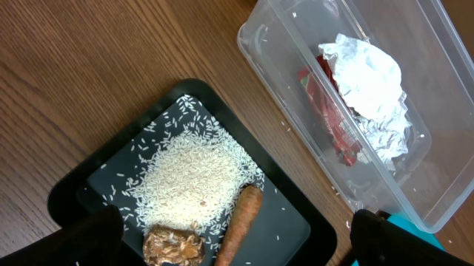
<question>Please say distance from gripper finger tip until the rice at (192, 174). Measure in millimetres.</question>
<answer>Estimated at 191 mm.</answer>
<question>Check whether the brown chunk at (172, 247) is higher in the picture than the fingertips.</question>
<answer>No.</answer>
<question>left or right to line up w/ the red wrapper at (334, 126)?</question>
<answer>Right for the red wrapper at (334, 126).</answer>
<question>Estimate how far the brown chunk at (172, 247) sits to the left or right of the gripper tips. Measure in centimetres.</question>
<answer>For the brown chunk at (172, 247): 6.8 cm left.</answer>
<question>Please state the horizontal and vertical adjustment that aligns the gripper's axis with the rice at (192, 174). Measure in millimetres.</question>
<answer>It's 52 mm left and 92 mm down in the gripper's frame.</answer>
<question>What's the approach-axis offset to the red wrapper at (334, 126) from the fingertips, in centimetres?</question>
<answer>Approx. 18.6 cm.</answer>
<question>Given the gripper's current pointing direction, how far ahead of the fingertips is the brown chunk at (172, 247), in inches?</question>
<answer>Looks like 4.1 in.</answer>
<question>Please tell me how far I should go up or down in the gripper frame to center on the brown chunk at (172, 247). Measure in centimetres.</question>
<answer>Move 14.7 cm down.</answer>
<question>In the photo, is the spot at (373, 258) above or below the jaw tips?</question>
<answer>The spot at (373, 258) appears below the jaw tips in the photo.</answer>
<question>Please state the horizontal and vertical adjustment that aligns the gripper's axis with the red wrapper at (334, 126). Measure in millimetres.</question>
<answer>It's 113 mm right and 44 mm down.</answer>
